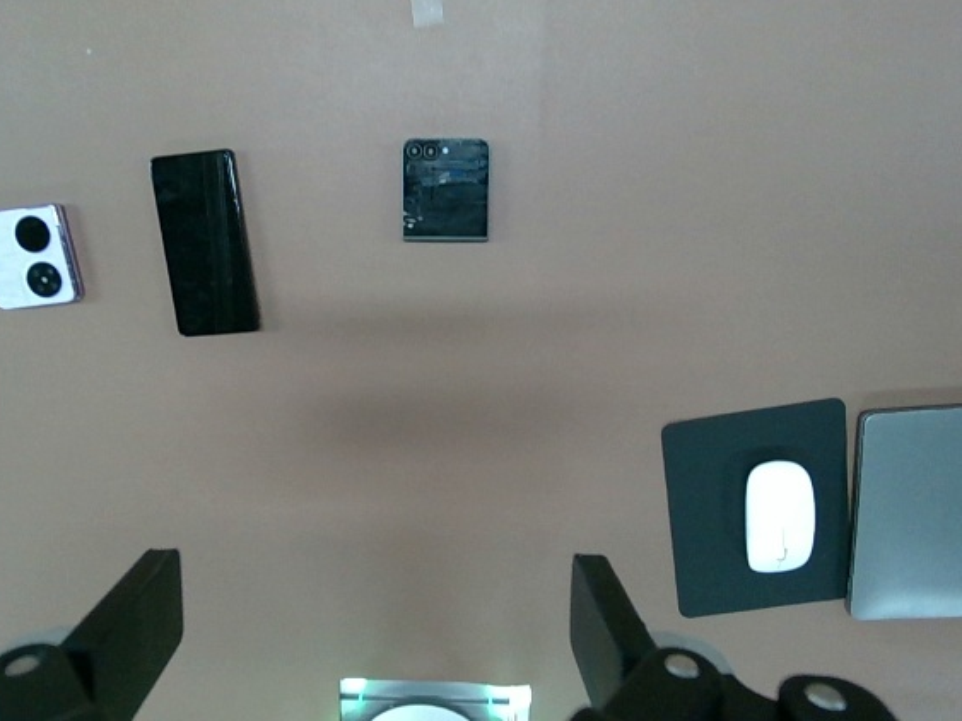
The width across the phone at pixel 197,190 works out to 2.9 inches.
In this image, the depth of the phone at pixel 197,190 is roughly 21.8 inches.
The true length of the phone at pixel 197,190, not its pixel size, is 6.1 inches.
